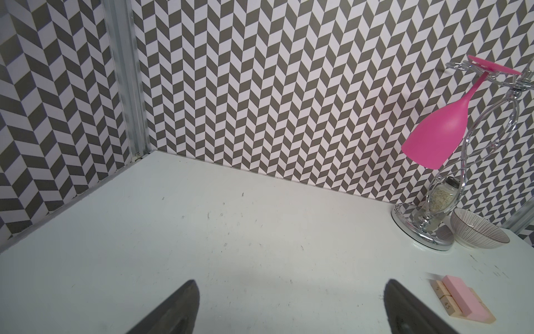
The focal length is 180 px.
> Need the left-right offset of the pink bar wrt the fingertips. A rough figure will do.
290 mm to the right
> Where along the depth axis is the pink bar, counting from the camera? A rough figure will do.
286 mm
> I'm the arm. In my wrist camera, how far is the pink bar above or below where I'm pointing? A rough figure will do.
206 mm down
